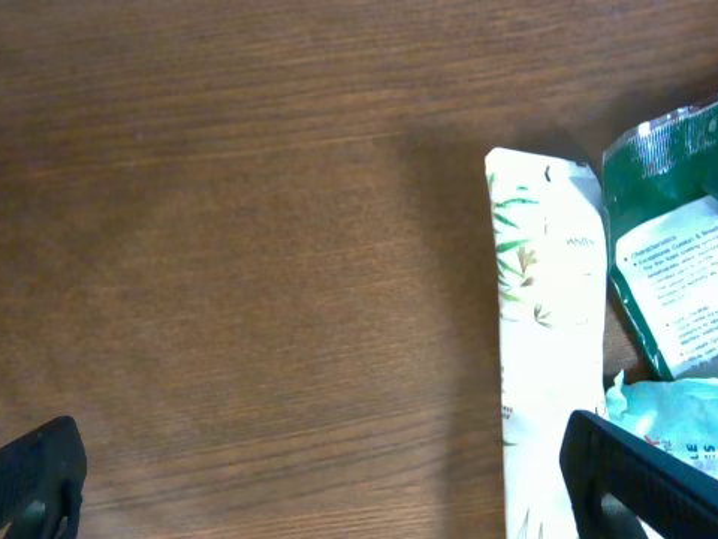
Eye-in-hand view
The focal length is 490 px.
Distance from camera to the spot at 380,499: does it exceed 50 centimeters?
No
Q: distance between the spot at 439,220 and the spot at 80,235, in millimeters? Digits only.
178
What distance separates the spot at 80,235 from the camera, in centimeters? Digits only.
23.2
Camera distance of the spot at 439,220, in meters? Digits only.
0.242
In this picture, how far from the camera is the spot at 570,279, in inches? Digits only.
7.8
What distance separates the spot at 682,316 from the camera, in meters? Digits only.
0.233
